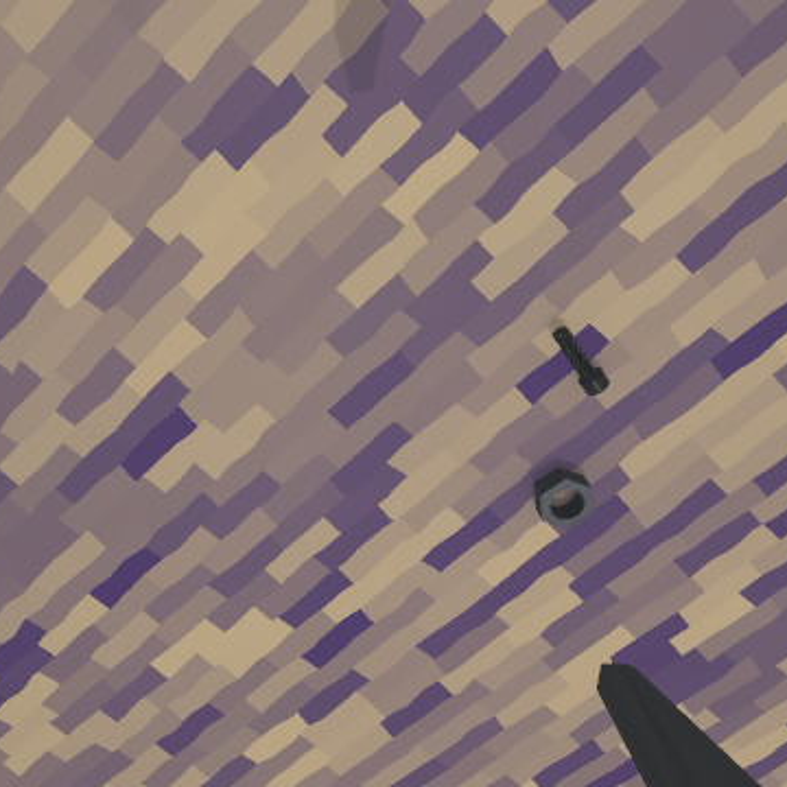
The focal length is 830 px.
Is the target, pixel (440, 746), left or right of where the fingers are?
Confirmed: right.

The nut — left of the gripper or not?
no

Check whether the bolt lies right of the TCP.
yes

